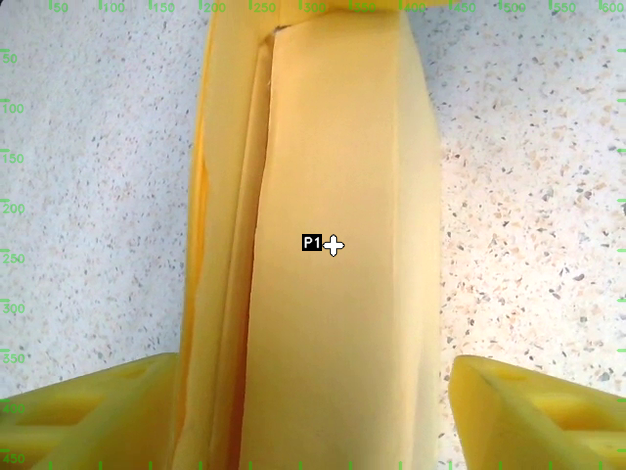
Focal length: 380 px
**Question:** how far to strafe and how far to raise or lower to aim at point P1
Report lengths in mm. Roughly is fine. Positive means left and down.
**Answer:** [-3, -28]

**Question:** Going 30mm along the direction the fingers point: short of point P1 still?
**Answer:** no

